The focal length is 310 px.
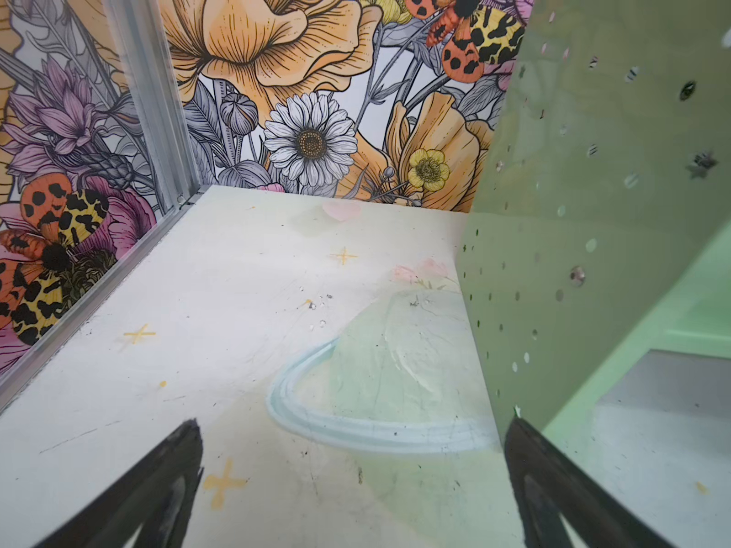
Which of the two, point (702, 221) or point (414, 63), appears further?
point (414, 63)

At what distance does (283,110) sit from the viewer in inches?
15.43

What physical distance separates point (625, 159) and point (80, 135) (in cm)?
43.5

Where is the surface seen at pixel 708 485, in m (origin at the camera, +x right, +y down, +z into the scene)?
(0.208, 0.120, 0.196)

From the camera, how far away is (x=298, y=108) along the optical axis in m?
0.390

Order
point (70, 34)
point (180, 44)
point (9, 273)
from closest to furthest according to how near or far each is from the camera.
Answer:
1. point (9, 273)
2. point (70, 34)
3. point (180, 44)

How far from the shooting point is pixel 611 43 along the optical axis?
0.140m

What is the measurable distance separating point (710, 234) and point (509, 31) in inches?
13.45

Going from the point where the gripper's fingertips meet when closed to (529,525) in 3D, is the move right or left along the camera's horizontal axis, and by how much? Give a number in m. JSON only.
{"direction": "right", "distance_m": 0.048}

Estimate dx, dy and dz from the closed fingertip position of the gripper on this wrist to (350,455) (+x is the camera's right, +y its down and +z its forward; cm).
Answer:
(-0.7, 5.3, 8.8)

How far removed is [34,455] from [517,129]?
354mm

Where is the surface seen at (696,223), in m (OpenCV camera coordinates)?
(0.100, -0.014, 0.096)

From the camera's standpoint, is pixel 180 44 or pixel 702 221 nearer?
pixel 702 221

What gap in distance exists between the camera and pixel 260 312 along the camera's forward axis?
0.254m

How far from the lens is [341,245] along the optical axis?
333 mm

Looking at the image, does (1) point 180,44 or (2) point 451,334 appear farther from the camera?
(1) point 180,44

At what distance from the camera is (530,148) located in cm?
20.1

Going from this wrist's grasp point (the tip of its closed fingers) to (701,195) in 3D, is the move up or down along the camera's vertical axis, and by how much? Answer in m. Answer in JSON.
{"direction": "up", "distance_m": 0.070}

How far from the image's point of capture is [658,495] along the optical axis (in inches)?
7.43

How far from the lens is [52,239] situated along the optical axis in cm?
27.4

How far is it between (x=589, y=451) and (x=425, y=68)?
37.3 cm

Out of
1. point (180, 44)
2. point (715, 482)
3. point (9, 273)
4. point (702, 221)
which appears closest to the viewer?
point (702, 221)

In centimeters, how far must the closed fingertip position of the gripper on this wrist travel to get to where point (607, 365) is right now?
10.3

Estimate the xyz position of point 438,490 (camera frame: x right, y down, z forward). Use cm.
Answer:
(4.1, 11.4, 17.7)

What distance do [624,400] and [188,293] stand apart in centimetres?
35.0

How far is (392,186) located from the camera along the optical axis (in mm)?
442

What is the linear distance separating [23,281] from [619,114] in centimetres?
42.1
